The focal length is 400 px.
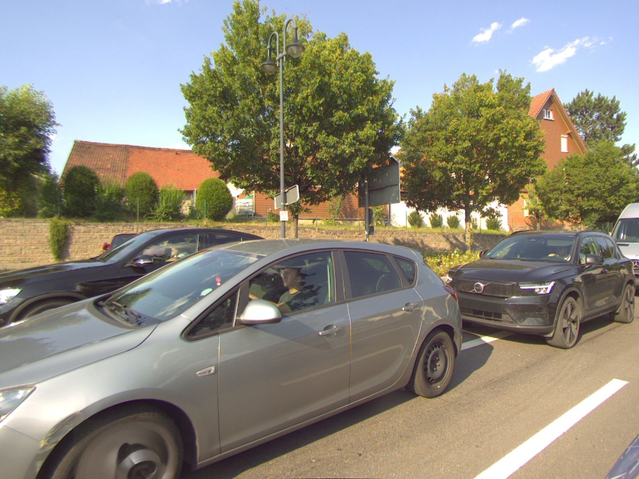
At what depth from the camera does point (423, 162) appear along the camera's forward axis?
17.4m

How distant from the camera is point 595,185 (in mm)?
21810

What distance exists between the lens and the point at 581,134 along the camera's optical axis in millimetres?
36117

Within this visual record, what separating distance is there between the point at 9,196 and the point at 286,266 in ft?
73.2

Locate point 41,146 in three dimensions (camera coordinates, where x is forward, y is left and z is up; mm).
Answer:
(20515, 13971, 4509)

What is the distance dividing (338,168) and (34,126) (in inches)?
672

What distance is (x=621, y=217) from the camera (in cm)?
1142

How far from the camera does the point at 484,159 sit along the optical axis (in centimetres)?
1869

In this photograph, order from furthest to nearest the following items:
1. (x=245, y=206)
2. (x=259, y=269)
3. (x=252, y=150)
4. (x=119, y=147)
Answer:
1. (x=119, y=147)
2. (x=245, y=206)
3. (x=252, y=150)
4. (x=259, y=269)

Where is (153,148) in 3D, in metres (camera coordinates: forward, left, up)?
(42.88, 17.67, 9.37)

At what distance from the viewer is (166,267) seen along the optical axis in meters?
3.53

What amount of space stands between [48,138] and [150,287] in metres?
23.1

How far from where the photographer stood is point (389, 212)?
29.7 m

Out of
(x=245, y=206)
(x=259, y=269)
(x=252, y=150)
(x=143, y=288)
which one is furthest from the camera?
(x=245, y=206)

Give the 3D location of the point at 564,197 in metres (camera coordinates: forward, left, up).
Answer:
(24.86, -15.74, 2.61)

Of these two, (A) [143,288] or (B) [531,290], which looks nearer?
(A) [143,288]

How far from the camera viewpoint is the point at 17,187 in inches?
798

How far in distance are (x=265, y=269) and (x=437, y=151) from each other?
15.2 meters

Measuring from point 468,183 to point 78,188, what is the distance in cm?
1903

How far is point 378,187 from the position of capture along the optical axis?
15.1m

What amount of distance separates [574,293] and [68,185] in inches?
873

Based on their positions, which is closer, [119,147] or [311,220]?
[311,220]

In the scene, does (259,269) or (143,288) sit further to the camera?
(143,288)
